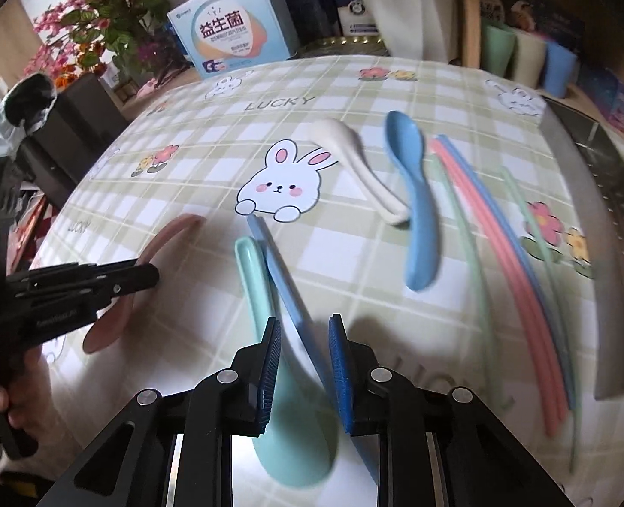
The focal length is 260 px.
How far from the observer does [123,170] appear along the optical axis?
0.324 m

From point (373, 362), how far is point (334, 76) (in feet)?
1.167

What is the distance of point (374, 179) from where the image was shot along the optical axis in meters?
0.184

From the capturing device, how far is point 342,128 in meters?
0.206

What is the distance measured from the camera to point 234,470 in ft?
0.347

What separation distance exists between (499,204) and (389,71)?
0.253 meters

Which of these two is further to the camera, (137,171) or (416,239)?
(137,171)

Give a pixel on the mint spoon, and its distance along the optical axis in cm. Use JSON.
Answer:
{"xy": [284, 407], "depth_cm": 12.0}

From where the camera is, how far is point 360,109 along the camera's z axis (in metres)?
0.246

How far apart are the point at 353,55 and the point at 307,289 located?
40.0 centimetres

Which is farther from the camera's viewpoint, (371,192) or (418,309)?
(371,192)

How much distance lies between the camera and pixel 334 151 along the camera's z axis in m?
0.204

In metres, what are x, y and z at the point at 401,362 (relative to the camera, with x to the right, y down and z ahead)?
(0.046, 0.055, 0.122)

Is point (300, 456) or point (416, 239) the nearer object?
point (300, 456)

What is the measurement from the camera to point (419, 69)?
0.935ft

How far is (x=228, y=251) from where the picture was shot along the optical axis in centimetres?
18.4

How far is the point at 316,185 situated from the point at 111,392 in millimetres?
233

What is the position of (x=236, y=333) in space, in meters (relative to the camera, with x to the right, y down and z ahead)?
(-0.045, 0.048, 0.150)
